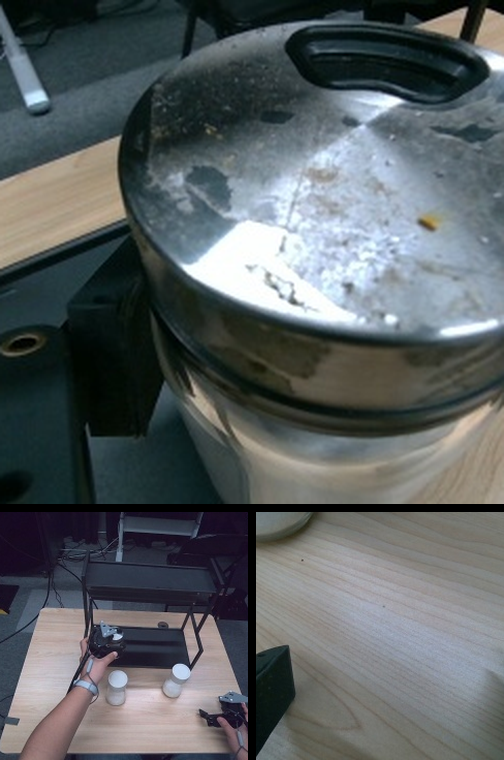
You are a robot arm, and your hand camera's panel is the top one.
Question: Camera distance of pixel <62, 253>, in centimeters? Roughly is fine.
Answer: 28

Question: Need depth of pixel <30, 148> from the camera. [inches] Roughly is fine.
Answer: 58

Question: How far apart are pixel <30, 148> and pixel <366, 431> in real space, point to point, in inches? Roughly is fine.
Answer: 64

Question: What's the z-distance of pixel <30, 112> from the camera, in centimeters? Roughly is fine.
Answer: 160

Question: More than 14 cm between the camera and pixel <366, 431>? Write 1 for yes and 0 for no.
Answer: 0

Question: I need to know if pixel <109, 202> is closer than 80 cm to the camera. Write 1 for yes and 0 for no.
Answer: 1

